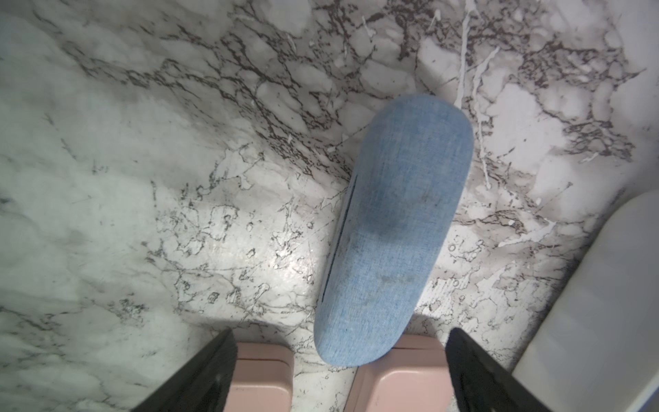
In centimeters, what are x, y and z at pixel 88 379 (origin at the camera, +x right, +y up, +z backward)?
(-16.8, -10.7, -15.5)

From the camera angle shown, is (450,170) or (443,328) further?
(443,328)

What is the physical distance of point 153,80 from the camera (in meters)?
0.111

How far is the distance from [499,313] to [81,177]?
29.7cm

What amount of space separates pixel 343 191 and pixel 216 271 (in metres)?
0.093

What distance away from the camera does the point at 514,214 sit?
16.5 centimetres

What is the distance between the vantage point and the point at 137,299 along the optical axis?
0.144m

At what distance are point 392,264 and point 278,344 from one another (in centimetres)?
10.9

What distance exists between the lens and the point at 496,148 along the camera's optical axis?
0.148 metres

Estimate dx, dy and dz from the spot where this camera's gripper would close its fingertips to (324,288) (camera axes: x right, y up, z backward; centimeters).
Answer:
(-0.7, 0.6, -4.2)

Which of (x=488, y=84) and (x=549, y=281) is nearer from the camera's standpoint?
(x=488, y=84)

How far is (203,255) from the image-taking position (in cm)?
14.2

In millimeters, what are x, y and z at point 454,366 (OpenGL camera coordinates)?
(45, -56, -87)

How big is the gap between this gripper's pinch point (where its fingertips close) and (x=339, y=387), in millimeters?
132

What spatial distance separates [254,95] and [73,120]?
0.284 feet

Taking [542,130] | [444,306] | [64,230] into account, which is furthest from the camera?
[444,306]

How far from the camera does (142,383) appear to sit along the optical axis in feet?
0.534

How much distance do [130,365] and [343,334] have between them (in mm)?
151

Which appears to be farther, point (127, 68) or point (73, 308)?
point (73, 308)

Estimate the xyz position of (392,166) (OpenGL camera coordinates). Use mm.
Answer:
(26, 18, -106)

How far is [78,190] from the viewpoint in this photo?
4.76 inches

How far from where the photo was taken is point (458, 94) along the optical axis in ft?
0.440

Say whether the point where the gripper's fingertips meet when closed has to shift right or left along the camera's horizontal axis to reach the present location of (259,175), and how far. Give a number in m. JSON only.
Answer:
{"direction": "left", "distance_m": 0.044}

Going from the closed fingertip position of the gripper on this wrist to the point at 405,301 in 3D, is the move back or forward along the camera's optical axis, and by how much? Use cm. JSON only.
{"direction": "forward", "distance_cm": 3.8}

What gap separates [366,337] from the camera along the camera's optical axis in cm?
13.5

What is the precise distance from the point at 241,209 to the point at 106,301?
100 millimetres

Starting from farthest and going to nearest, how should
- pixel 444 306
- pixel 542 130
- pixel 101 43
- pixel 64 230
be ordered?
pixel 444 306 > pixel 542 130 > pixel 64 230 > pixel 101 43
